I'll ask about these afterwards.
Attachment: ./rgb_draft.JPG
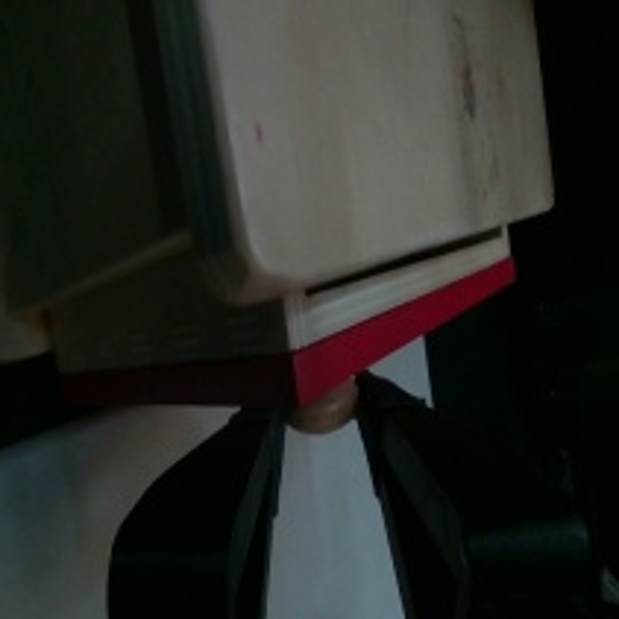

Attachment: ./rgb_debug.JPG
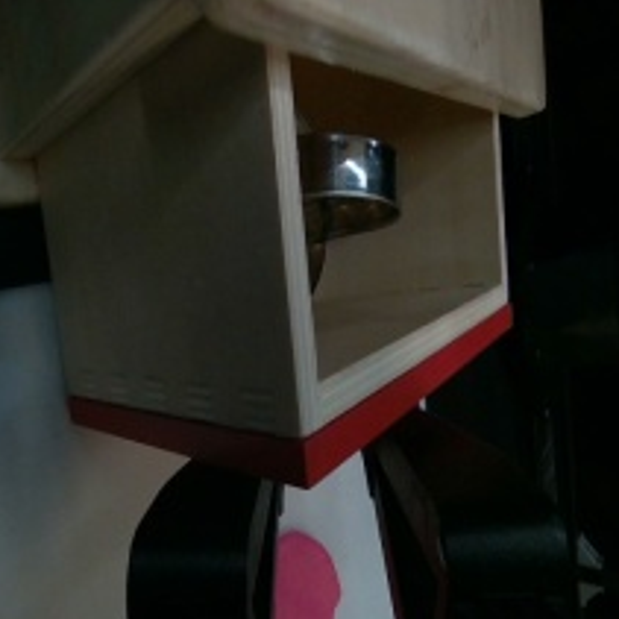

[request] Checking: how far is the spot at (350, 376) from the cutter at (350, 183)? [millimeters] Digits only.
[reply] 52
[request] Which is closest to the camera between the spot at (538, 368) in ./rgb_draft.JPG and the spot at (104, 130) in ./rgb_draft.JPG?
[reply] spot at (104, 130) in ./rgb_draft.JPG
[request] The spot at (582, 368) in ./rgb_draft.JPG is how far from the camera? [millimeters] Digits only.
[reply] 434
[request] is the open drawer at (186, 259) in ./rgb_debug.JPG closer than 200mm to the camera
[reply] Yes.
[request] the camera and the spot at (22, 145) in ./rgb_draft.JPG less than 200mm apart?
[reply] Yes.
